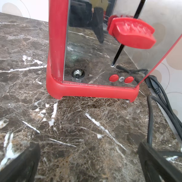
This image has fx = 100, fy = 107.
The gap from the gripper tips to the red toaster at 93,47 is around 10.1cm.
